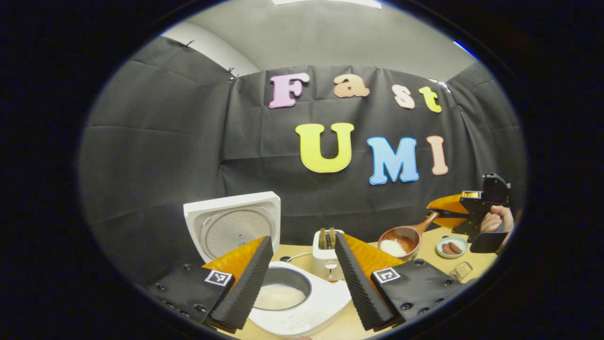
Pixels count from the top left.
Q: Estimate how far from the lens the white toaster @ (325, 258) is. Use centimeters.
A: 43.3 centimeters
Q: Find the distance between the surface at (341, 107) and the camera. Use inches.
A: 34.1 inches
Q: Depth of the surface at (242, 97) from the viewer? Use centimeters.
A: 93.1 centimeters
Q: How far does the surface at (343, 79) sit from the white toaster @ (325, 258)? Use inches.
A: 47.2 inches
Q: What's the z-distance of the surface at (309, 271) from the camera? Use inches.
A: 20.6 inches
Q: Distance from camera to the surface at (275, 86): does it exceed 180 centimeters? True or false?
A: False
